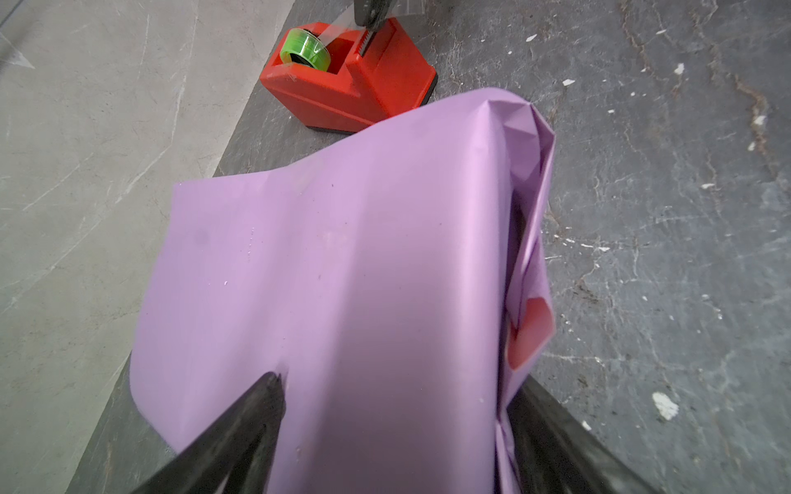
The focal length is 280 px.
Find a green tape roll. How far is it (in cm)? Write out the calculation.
Pixel: (304, 50)
Edges: (283, 44), (329, 53)
Size in the image = √((329 − 283)² + (53 − 44)²) = 47 px
Physical size ≈ 4.0 cm
Depth = focal length × physical size ÷ size in the image = 280 × 4.0 ÷ 47 = 23.8 cm
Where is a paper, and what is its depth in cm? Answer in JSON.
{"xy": [364, 256], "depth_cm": 9.3}
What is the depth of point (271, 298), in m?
0.116
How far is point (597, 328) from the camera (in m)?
0.117
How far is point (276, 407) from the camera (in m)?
0.089
